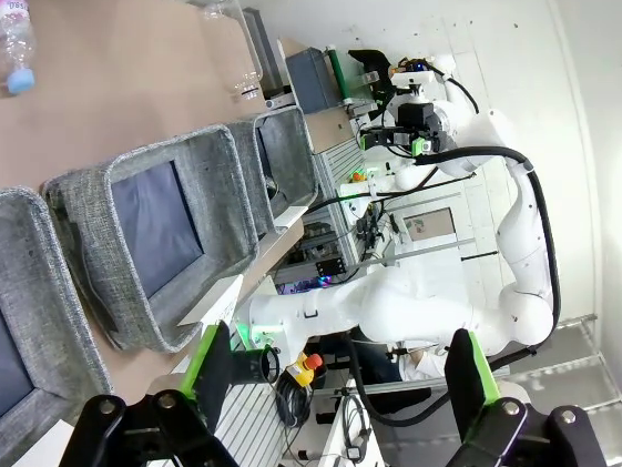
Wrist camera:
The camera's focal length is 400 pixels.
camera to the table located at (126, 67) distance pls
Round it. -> 0.6 m
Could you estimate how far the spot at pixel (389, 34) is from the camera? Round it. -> 2.5 m
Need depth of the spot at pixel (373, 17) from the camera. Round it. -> 2.5 m
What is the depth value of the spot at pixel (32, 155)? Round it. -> 0.4 m
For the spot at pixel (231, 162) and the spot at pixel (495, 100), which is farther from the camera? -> the spot at pixel (495, 100)
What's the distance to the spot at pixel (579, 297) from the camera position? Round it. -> 2.6 m
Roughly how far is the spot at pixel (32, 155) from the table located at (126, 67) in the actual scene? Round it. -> 0.3 m
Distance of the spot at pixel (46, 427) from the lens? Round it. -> 0.3 m
